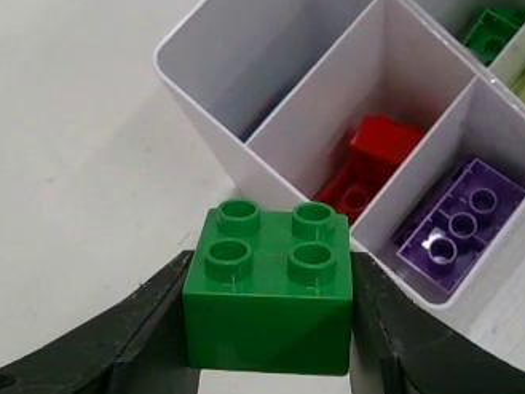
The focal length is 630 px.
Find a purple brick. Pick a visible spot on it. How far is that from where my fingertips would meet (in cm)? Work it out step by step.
Where the fingertips would meet: pixel (272, 265), depth ≈ 14.9 cm
Purple brick: pixel (463, 212), depth ≈ 29.8 cm
Forward = object depth - fingertip depth = 29.8 - 14.9 = 14.9 cm
Right of the fingertips ≈ 8.5 cm
Down from the fingertips ≈ -0.9 cm
Straight-line distance = sqrt(forward^2 + right^2 + down^2) = sqrt(14.9^2 + 8.5^2 + (-0.9)^2) = 17.2 cm
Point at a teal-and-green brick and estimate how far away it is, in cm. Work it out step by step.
Position in the image: (268, 283)
Opposite edges: (186, 283), (351, 290)
Apparent span = sqrt((351 - 186)^2 + (290 - 283)^2) = 165 px
True span ≈ 3.1 cm
Depth = focal length * true span / apparent span = 630 * 3.1 / 165 = 11.8 cm
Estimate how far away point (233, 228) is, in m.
0.13
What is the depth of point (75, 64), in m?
0.42
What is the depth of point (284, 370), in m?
0.12
